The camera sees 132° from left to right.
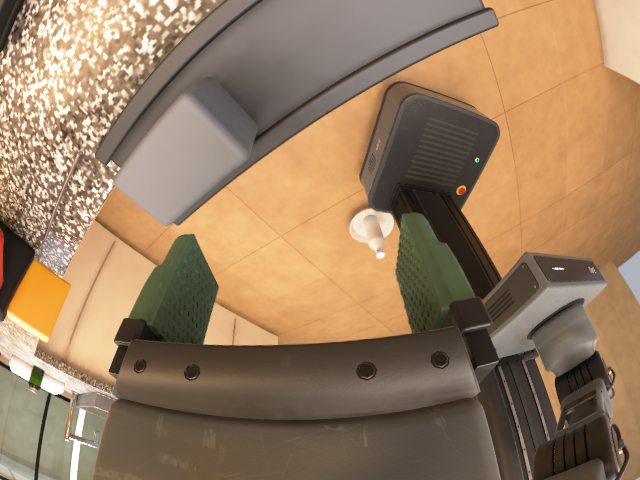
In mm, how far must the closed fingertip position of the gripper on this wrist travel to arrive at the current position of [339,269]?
1638

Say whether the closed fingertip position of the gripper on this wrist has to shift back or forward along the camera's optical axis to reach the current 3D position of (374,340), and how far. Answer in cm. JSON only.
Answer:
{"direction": "back", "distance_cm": 6.7}

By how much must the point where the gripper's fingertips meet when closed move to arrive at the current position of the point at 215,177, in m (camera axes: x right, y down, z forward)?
(-0.046, -0.041, 0.009)

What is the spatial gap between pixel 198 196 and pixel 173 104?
0.181ft

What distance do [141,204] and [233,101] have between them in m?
0.085

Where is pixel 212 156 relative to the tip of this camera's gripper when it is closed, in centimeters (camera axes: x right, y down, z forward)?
(-4.5, -5.0, 0.0)

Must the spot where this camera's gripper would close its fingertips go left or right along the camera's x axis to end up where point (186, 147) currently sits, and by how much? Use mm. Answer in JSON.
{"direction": "left", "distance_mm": 58}

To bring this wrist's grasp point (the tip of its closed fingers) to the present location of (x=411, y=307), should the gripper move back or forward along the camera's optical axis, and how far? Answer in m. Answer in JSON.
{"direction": "back", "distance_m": 0.022}

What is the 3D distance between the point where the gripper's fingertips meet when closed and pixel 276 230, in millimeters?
1371

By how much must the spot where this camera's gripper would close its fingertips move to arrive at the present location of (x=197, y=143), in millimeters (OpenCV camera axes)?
(-52, -56, -6)

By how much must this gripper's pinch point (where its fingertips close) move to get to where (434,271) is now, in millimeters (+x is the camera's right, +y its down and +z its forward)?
(49, 4, -42)

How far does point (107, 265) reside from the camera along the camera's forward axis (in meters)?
1.251

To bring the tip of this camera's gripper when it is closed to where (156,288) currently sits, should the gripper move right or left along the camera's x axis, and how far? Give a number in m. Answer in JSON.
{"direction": "left", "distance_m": 0.053}

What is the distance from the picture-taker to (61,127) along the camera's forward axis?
16.3 cm

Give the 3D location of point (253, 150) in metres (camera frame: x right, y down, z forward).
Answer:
(-0.046, -0.062, 0.181)

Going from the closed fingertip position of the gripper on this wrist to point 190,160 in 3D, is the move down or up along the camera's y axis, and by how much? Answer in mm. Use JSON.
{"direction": "up", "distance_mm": 49}

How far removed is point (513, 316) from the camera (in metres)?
0.377

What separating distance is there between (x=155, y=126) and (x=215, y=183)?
1.83 inches

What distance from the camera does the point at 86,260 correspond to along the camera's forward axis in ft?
3.726

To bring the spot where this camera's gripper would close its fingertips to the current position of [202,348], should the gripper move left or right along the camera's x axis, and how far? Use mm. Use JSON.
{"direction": "left", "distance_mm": 21}
